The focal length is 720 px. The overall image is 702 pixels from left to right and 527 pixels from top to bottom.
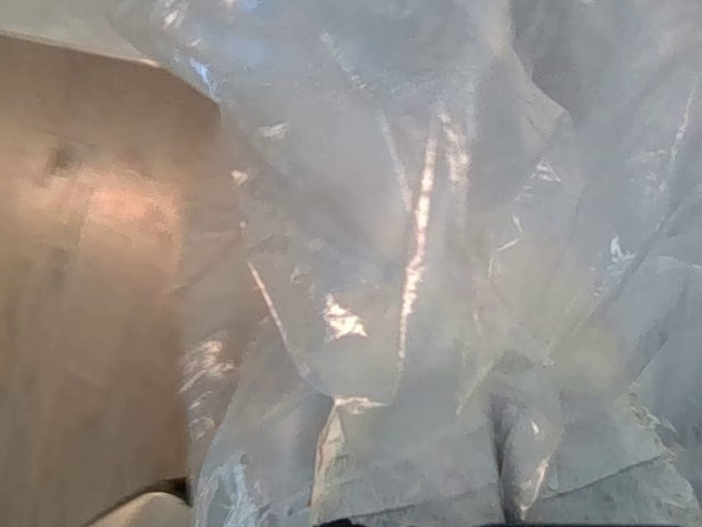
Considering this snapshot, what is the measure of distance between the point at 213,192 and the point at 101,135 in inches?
8.80

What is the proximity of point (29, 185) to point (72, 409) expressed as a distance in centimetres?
33.9

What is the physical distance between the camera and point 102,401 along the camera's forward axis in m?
0.968

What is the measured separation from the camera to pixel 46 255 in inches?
41.36

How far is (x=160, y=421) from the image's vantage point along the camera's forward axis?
0.921 meters

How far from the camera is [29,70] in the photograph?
1.127 meters

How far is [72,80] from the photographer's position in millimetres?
1079

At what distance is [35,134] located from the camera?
109.8cm

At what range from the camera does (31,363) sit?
103.6 centimetres

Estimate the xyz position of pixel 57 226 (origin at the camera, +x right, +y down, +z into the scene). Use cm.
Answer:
(-41.3, -5.3, 104.9)

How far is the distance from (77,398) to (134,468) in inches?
5.25

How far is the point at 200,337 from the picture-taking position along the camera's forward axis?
2.978 feet

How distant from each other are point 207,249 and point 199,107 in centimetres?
19.3

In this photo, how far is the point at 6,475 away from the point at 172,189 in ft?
1.495

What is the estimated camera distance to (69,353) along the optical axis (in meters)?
1.005

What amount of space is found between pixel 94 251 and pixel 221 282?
22.2 cm

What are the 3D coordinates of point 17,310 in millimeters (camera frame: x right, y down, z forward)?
(-471, 65, 1062)

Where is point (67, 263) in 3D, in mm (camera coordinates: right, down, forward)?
(-391, -1, 1030)
